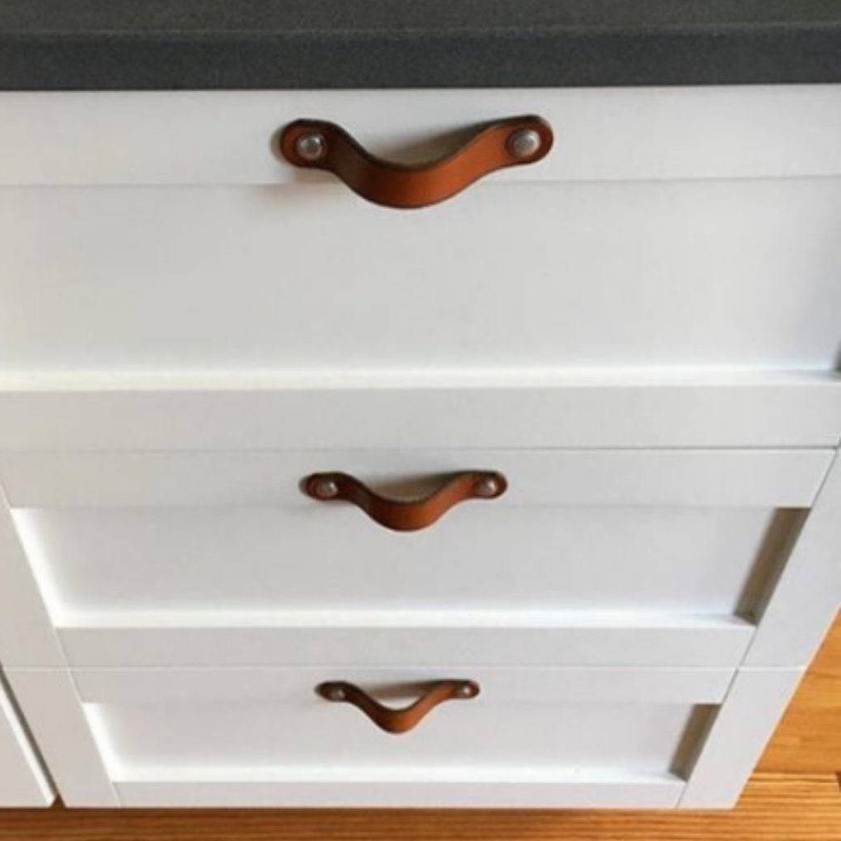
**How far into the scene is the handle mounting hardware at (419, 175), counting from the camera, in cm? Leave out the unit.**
96.4

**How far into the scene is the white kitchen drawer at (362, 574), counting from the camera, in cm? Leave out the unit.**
126.0

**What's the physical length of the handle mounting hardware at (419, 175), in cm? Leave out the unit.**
13.6

